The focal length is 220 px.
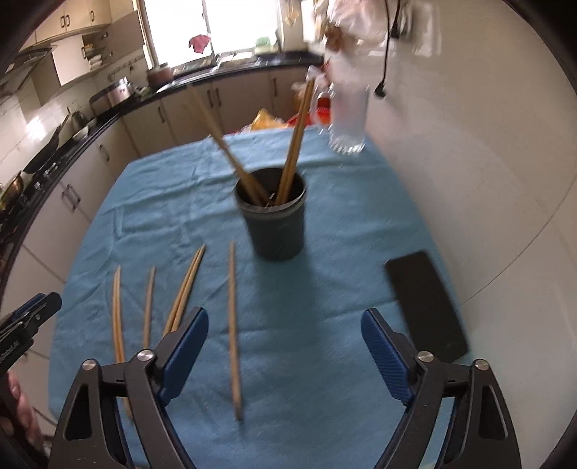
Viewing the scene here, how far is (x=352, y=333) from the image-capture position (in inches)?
9.05

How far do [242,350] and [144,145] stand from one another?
172.3 cm

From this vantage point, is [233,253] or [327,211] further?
[327,211]

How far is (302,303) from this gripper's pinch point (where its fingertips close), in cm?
13.3

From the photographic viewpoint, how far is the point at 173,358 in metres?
0.07

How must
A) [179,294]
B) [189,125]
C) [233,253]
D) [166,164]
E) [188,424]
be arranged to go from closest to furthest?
[188,424]
[179,294]
[233,253]
[166,164]
[189,125]

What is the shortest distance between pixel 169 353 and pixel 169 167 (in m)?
0.52

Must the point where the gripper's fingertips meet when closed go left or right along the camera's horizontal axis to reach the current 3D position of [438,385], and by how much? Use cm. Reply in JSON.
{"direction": "right", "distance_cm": 5.2}

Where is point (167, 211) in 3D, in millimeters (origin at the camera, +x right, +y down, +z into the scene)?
(-219, -70, 371)

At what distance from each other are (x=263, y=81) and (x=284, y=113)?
272 millimetres

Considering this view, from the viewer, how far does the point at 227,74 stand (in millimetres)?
1007

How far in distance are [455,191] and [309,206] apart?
31.0 cm

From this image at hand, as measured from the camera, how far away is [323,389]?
7.74 inches

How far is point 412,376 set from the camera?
6.1 centimetres

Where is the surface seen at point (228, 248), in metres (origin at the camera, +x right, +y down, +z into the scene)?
(-0.080, -0.001, 0.312)

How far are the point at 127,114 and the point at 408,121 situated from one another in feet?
5.47

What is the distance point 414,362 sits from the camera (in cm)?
6.6

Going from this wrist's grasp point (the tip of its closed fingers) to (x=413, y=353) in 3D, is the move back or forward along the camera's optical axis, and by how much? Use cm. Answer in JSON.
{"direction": "back", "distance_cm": 5.8}

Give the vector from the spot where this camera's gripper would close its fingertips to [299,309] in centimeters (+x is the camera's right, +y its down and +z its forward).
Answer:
(1.6, 3.4, 12.4)

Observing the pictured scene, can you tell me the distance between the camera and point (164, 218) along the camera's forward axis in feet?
1.19

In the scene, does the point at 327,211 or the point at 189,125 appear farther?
the point at 189,125

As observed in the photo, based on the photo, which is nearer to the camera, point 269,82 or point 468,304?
point 468,304

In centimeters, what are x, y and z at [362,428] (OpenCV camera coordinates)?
(8.2, 18.8, 16.4)

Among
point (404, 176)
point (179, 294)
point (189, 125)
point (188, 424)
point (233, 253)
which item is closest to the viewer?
point (188, 424)

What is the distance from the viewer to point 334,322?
9.46 inches

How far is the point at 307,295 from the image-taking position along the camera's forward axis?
263mm

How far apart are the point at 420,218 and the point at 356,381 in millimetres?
274
